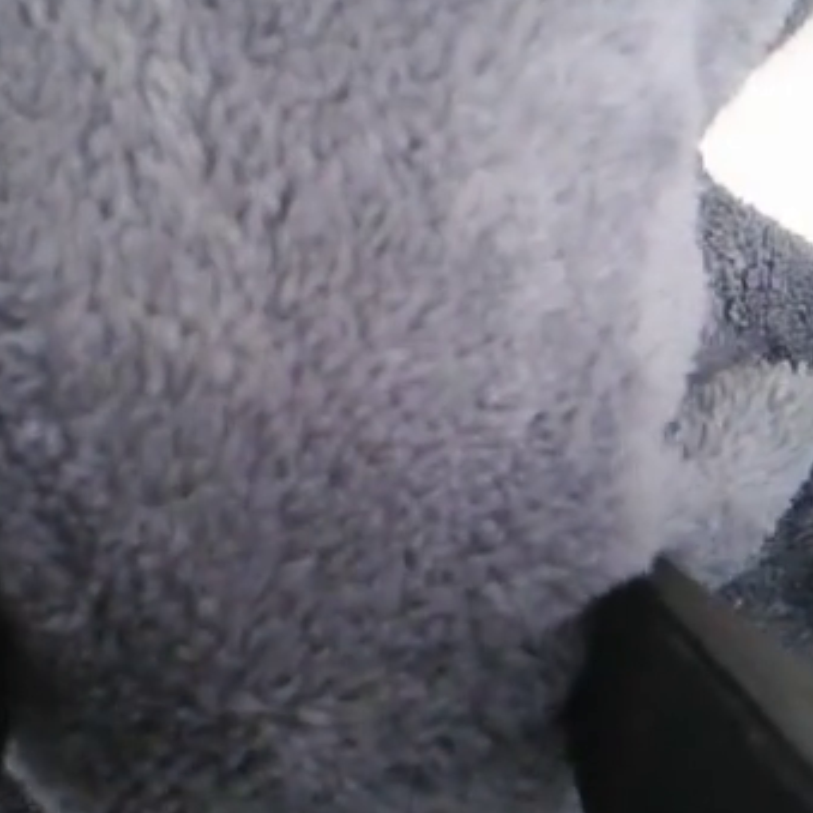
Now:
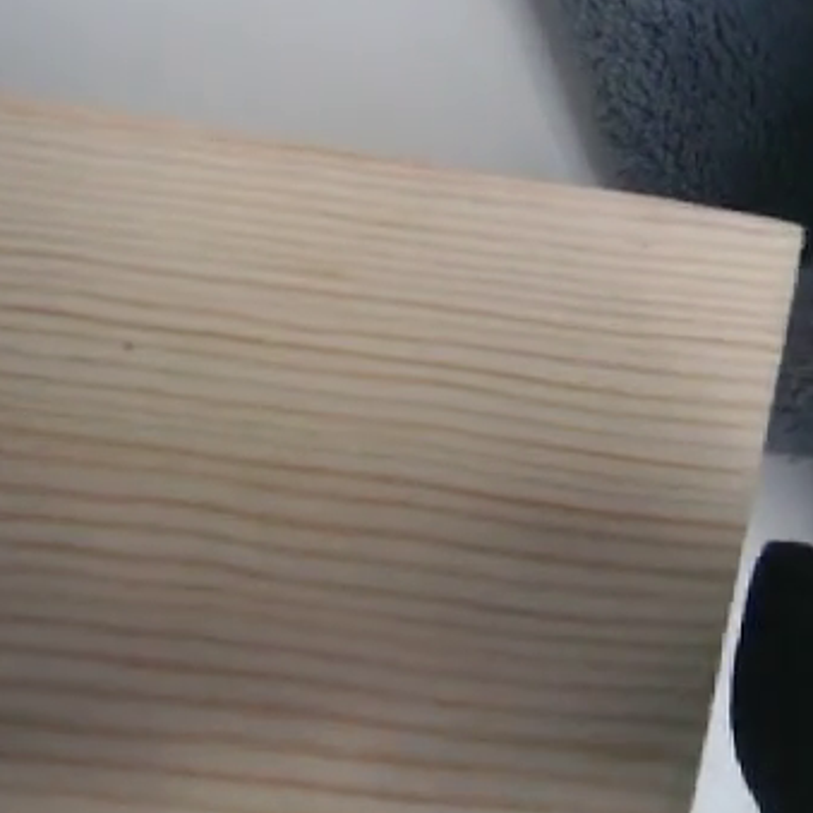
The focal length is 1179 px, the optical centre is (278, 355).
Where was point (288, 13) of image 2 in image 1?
out of view
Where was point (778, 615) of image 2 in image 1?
on the gripper
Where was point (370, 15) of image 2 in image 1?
out of view
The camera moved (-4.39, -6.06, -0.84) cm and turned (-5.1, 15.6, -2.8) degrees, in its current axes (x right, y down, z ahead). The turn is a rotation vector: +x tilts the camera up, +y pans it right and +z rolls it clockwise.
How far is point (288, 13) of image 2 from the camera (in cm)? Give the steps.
In image 1: out of view, so can't triangulate
Depth ≈ 18.1 cm
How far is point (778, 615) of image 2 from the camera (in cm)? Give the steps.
In image 1: it moves with the camera, so can't triangulate
Depth ≈ 11.0 cm
